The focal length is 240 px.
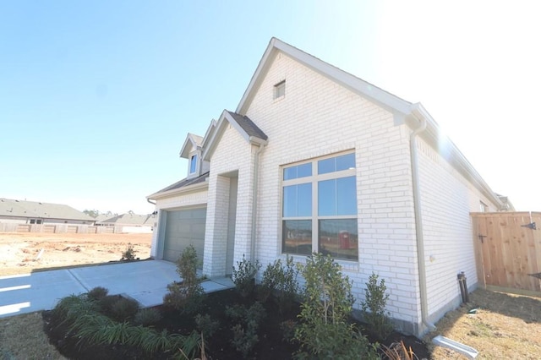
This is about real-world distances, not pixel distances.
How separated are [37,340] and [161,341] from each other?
188 centimetres

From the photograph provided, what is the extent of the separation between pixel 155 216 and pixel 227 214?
22.2 ft

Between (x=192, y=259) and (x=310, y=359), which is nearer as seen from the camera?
(x=310, y=359)

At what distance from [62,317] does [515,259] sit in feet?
37.4

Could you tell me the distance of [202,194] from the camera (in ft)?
31.6

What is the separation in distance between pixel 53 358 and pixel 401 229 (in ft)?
17.2

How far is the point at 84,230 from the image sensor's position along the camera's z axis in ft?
134

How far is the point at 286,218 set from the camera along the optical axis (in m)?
5.97

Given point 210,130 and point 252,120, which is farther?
point 210,130

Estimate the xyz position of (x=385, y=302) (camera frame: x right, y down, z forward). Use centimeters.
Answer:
(189, 200, 392)

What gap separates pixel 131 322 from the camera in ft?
12.8

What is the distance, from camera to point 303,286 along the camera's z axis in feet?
16.9

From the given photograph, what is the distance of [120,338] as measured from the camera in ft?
11.0

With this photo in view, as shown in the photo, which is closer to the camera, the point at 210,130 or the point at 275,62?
the point at 275,62

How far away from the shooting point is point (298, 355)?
276 centimetres

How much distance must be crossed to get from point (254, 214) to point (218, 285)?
2.06 metres

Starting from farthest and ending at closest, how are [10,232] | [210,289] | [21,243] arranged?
[10,232], [21,243], [210,289]

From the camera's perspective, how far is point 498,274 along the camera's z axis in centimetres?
744

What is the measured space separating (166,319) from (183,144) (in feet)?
35.2

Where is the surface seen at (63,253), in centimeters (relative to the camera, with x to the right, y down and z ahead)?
(-1351, 478, 1567)

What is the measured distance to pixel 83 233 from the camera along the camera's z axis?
1564 inches

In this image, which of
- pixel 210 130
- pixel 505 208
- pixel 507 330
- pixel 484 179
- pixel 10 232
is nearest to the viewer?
pixel 507 330

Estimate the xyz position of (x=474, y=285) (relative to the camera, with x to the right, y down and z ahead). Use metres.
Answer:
(6.27, 3.23, 7.37)
